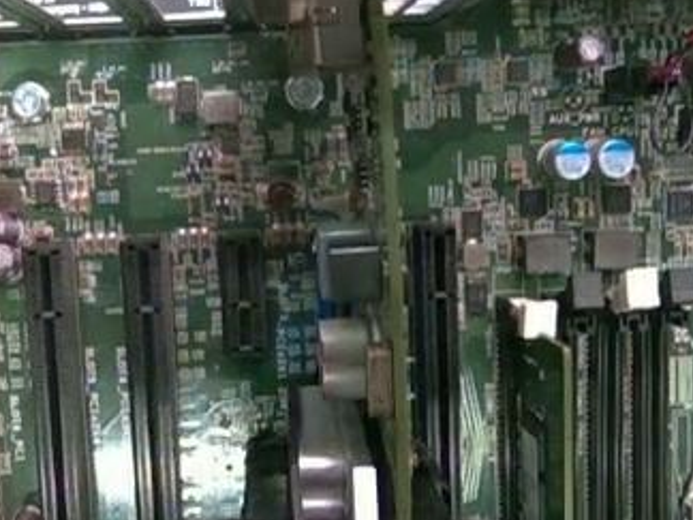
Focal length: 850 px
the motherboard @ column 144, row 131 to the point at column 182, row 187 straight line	0.6 inches
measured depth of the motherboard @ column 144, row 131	7.0 inches
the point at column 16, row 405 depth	7.1 inches
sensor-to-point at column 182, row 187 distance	7.1 inches
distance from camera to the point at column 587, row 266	7.4 inches
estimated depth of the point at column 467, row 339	7.5 inches
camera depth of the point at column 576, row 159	7.1 inches
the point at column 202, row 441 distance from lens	7.4 inches
